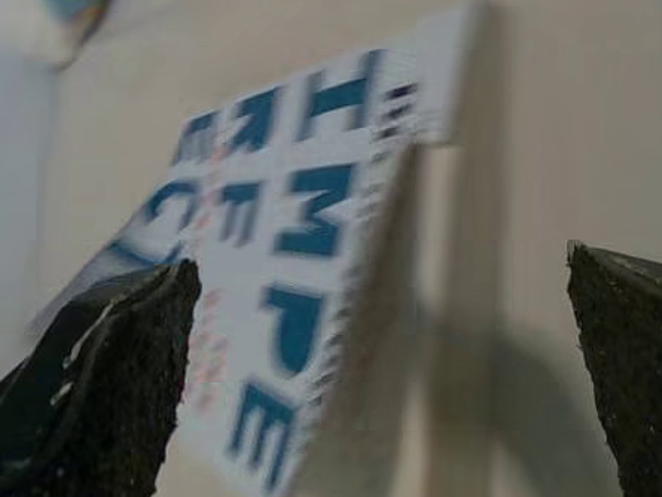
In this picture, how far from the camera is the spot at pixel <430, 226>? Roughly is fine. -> 155 mm
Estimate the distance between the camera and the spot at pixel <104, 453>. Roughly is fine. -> 70 mm
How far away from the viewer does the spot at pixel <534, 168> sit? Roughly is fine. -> 136 mm
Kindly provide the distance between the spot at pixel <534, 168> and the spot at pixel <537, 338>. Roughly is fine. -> 37 mm
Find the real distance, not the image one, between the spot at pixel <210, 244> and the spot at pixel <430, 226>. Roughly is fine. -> 122 mm
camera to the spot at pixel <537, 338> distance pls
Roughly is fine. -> 130 mm
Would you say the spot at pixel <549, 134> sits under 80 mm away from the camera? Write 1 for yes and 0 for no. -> 0
